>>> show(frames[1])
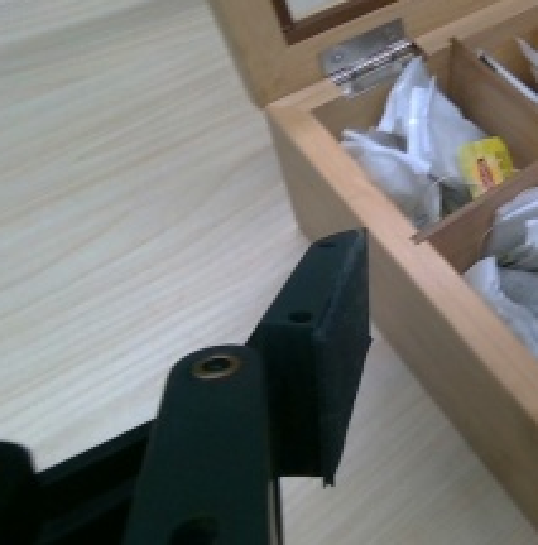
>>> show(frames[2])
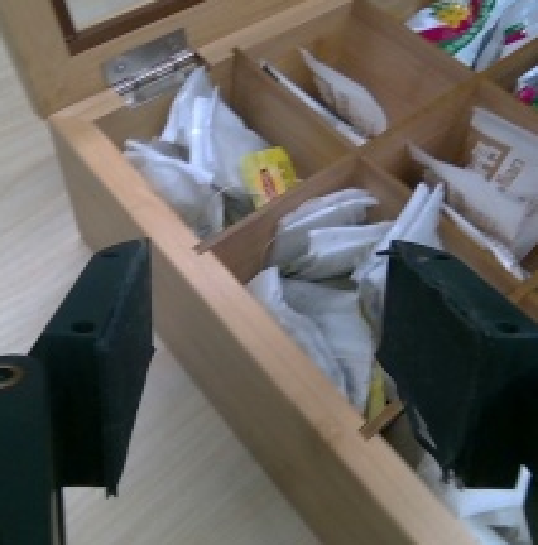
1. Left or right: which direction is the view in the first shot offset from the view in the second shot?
left
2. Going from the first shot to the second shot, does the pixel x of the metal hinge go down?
yes
